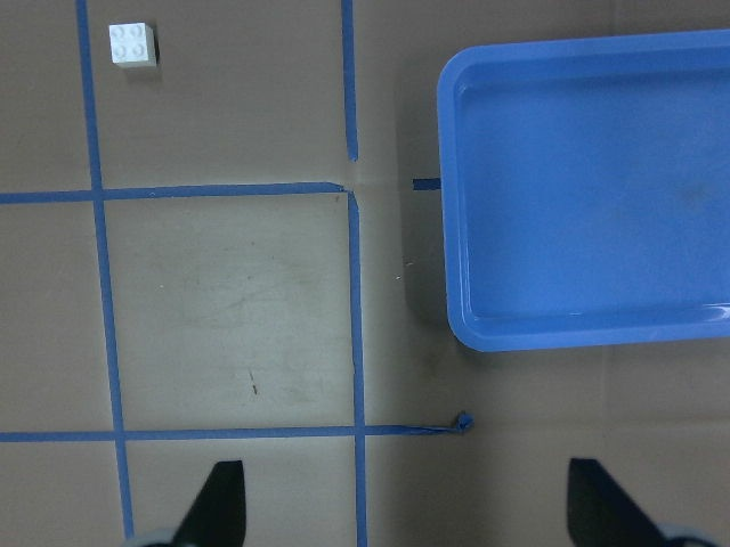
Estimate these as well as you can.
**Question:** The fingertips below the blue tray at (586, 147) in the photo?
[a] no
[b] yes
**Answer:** b

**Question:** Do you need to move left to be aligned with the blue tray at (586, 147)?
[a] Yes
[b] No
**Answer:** b

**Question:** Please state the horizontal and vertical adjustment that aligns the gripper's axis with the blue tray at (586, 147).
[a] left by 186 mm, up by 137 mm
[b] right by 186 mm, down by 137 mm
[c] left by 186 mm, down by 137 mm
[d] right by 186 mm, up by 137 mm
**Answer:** d

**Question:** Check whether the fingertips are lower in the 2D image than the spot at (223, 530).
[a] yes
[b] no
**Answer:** b

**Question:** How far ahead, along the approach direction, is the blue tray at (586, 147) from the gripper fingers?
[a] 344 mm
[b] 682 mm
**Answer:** a

